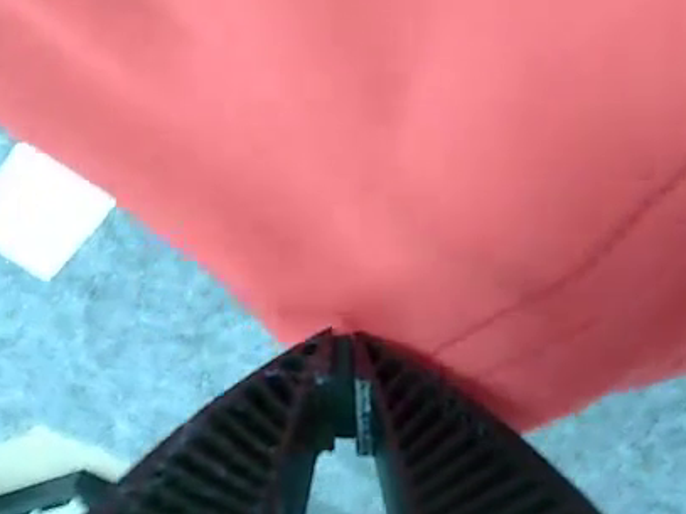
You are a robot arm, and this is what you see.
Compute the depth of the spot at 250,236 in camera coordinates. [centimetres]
Approximately 14.4 cm.
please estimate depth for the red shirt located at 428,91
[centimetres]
I'd say 12.0 cm.
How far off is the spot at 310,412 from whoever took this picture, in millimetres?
I'd say 116 mm.
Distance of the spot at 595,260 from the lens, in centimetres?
Roughly 13.1 cm from the viewpoint.
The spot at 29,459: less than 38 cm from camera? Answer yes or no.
Yes
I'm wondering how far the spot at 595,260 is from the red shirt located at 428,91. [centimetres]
Just about 4.2 cm.
